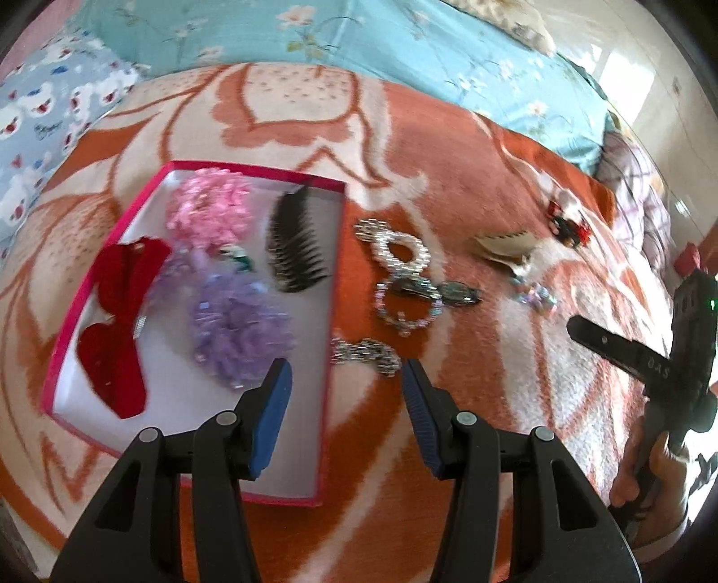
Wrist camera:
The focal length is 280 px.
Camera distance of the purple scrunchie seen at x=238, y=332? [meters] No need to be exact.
0.16
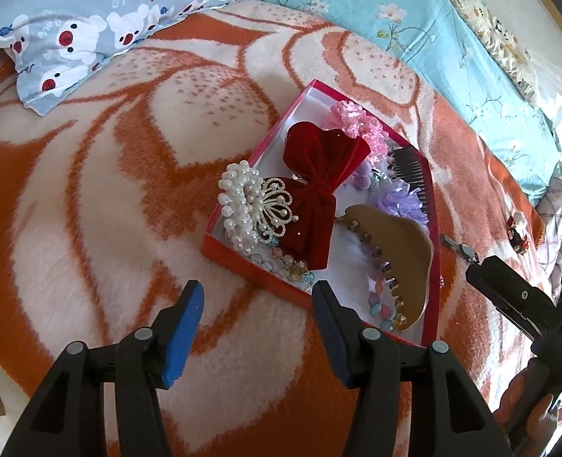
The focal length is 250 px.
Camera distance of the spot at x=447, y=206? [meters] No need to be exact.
0.36
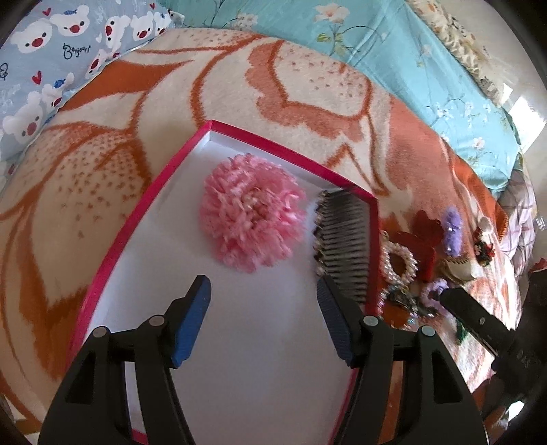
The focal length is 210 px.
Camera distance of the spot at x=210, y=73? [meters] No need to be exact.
0.27
